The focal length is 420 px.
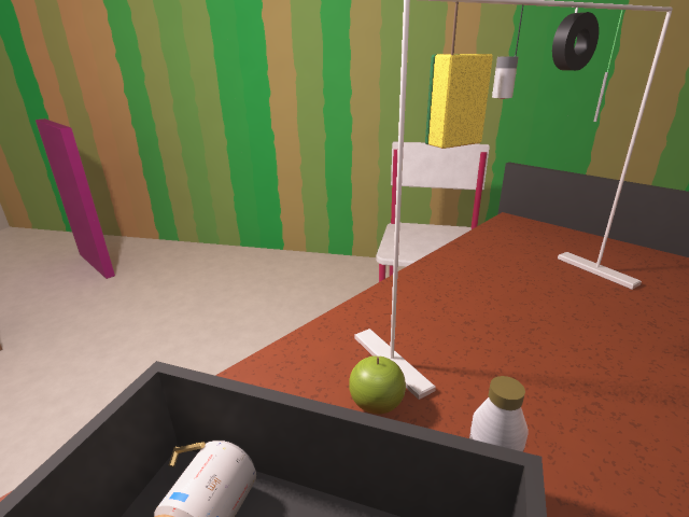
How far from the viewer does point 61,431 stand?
1546mm

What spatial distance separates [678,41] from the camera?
193.9 cm

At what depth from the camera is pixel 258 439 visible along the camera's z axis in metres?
0.454

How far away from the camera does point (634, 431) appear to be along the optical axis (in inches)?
20.66

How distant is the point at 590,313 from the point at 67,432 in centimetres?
173.3

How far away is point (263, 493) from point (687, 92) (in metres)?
2.547

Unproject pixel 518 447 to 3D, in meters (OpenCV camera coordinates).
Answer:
(0.159, 0.172, 0.386)

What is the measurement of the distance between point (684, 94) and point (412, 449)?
245.7 cm

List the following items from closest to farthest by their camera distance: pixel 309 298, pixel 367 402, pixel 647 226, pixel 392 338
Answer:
pixel 367 402, pixel 392 338, pixel 647 226, pixel 309 298

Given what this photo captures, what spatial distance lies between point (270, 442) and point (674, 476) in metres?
0.447

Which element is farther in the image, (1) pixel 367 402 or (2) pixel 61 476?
(1) pixel 367 402

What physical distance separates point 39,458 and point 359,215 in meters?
1.921

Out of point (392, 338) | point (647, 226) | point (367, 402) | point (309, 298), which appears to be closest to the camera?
point (367, 402)

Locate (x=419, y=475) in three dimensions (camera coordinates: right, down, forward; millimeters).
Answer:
(70, 203, 396)

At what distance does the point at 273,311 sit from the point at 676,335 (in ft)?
5.873

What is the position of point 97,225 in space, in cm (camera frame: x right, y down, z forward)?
(-142.7, -19.0, 244.4)

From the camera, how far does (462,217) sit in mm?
2526

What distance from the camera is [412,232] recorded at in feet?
6.485

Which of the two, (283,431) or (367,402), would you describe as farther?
(367,402)

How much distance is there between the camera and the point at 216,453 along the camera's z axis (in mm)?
424

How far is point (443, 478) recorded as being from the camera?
388mm

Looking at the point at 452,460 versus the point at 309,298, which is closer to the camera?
the point at 452,460

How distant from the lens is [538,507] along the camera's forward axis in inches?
12.52
